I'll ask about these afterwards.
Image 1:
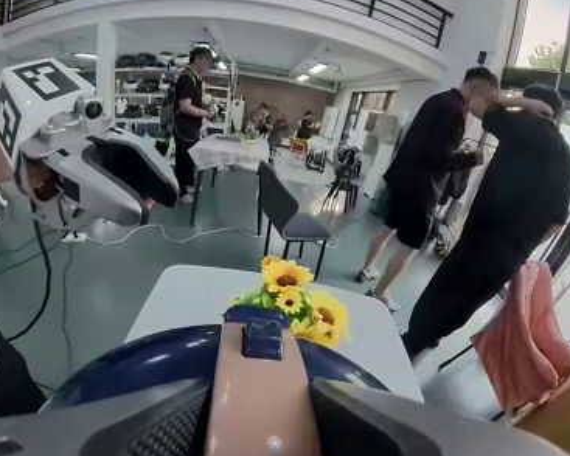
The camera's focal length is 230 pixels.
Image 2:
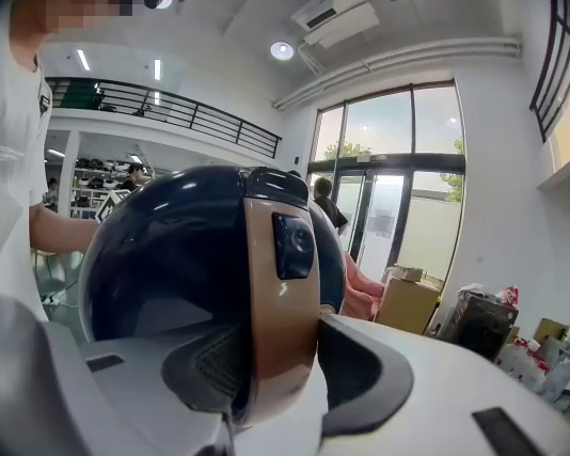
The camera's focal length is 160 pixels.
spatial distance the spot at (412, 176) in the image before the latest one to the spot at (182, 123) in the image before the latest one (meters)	2.04
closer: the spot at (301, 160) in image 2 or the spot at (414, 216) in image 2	spot at (414, 216) in image 2
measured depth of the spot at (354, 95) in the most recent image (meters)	3.21
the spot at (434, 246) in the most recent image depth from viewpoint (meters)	2.02
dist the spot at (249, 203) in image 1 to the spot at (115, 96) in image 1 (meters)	3.09
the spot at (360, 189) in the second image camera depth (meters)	3.13
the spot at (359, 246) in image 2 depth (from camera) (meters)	3.04
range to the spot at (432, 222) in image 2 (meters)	2.10
